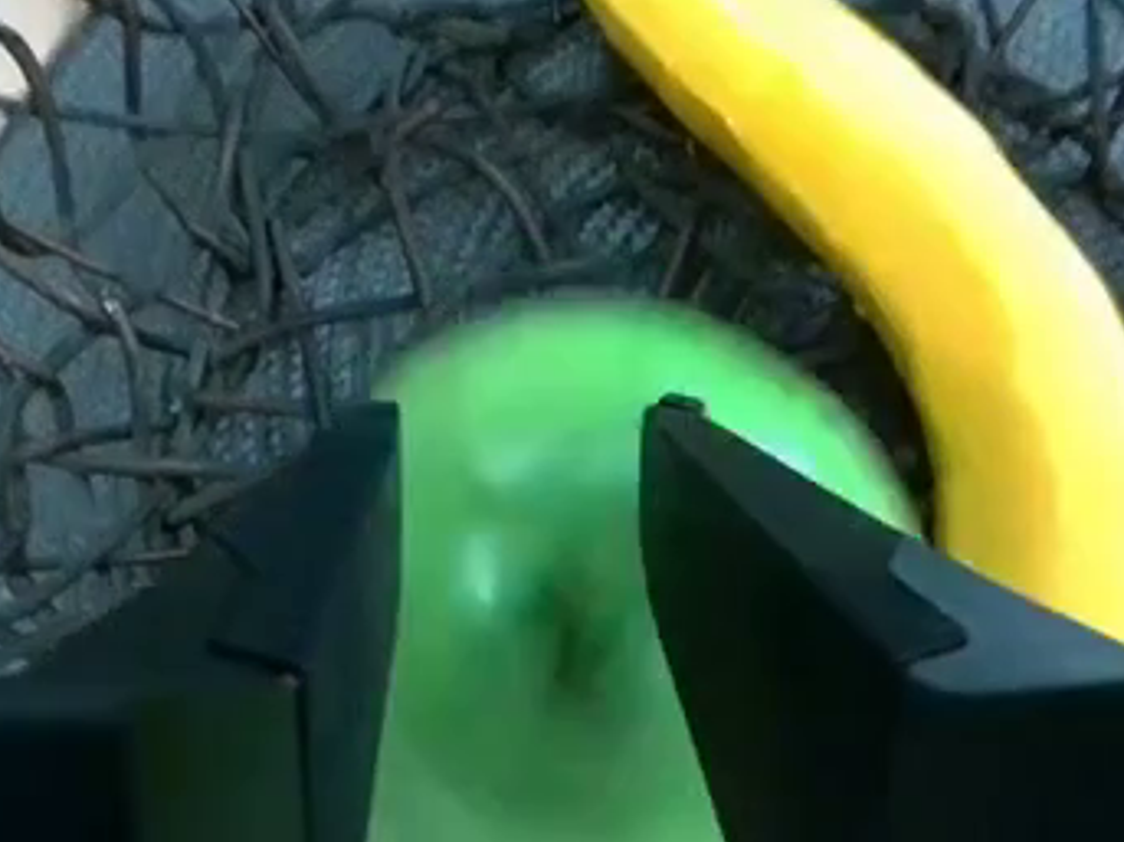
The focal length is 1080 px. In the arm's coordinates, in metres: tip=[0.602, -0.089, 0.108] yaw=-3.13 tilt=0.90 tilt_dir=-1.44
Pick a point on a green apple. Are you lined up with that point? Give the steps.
Green apple: pixel (548, 483)
Going straight down, the gripper lands at: (550, 483)
Error right in the picture ≈ -0.001 m
Error up in the picture ≈ 0.000 m
Picture right, in the arm's axes = (cos(yaw), sin(yaw)) = (cos(-3.13), sin(-3.13)) = (-1.000, -0.012)
Picture up, in the arm's axes = (-sin(yaw), cos(yaw)) = (0.012, -1.000)
Move = error right * picture right + error up * picture up = -0.001 * (-1.000, -0.012) + 0.000 * (0.012, -1.000) = (0.001, 0.000) m
Target = tip + move = (0.602, -0.089) + (0.001, 0.000) = (0.603, -0.089) m
Length of the move = sqrt(0.001^2 + 0.000^2) = 0.001 m
Lined up (within 0.02 m)? 0.001 < 0.02, so yes
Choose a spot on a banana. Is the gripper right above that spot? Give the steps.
Banana: pixel (997, 303)
Going straight down, the gripper lands at: (550, 483)
Error right in the picture ≈ 0.064 m
Error up in the picture ≈ 0.037 m
Picture right, in the arm's axes = (cos(yaw), sin(yaw)) = (cos(-3.13), sin(-3.13)) = (-1.000, -0.012)
Picture up, in the arm's axes = (-sin(yaw), cos(yaw)) = (0.012, -1.000)
Move = error right * picture right + error up * picture up = 0.064 * (-1.000, -0.012) + 0.037 * (0.012, -1.000) = (-0.064, -0.038) m
Target = tip + move = (0.602, -0.089) + (-0.064, -0.038) = (0.538, -0.127) m
Length of the move = sqrt((-0.064)^2 + (-0.038)^2) = 0.074 m
Lined up (within 0.02 m)? 0.074 >= 0.02, so no
